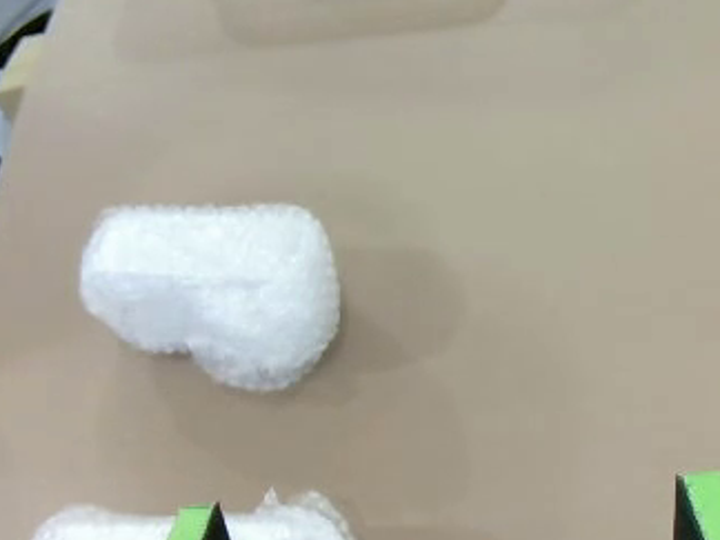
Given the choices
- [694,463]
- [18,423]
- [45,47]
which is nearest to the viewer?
[694,463]

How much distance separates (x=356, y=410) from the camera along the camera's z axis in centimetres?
47.4

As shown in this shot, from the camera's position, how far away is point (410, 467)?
1.482ft

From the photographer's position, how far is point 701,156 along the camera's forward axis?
0.509 m

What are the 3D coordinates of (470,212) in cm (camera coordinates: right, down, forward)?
(7.1, -3.8, 52.1)

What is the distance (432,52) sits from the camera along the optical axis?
594mm

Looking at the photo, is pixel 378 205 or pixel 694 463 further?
pixel 378 205

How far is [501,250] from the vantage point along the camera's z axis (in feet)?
1.655

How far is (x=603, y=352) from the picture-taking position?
46.0 cm

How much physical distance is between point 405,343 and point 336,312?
49mm

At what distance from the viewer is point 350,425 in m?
0.471

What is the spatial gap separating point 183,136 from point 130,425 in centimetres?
22.4

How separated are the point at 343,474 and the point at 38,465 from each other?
208mm

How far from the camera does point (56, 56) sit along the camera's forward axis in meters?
0.677

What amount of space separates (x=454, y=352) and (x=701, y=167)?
0.210 m

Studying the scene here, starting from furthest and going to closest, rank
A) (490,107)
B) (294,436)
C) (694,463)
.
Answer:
1. (490,107)
2. (294,436)
3. (694,463)

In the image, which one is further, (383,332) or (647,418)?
(383,332)

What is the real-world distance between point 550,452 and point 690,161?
223mm

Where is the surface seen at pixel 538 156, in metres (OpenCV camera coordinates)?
(0.120, -0.077, 0.532)

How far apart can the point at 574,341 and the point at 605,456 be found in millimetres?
73

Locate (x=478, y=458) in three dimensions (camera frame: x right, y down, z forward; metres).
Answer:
(0.066, 0.107, 0.446)

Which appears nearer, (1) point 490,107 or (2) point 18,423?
(2) point 18,423

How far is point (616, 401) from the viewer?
1.462 ft
